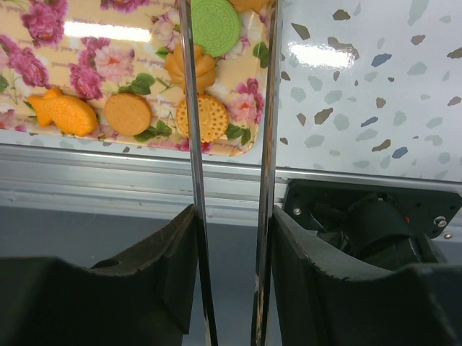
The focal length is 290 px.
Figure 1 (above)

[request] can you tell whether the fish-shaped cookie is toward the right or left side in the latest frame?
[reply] left
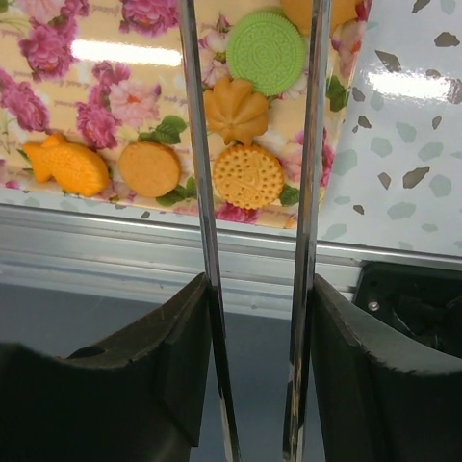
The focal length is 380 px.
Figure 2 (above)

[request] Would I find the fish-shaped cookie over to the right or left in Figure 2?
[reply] left
